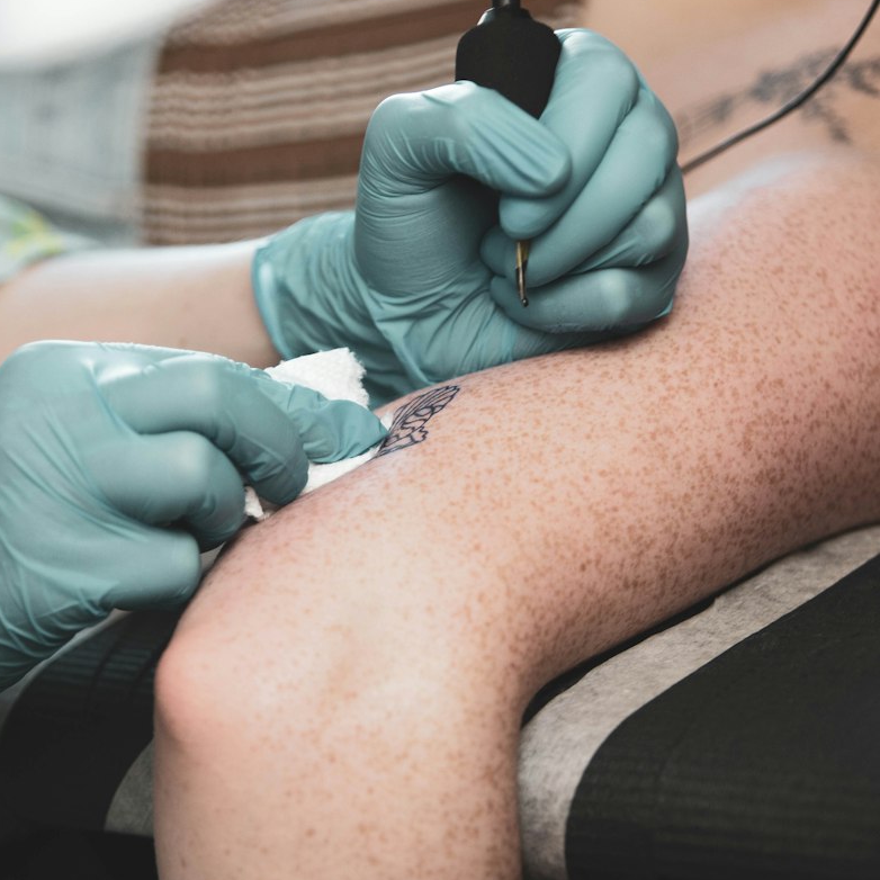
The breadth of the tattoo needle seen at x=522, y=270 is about 0.3 cm.
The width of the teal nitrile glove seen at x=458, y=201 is 9.4 cm.
